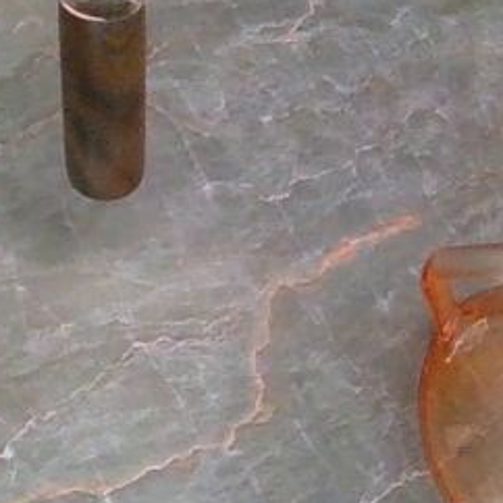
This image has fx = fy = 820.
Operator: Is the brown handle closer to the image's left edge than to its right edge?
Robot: yes
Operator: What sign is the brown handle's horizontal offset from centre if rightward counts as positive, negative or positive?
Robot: negative
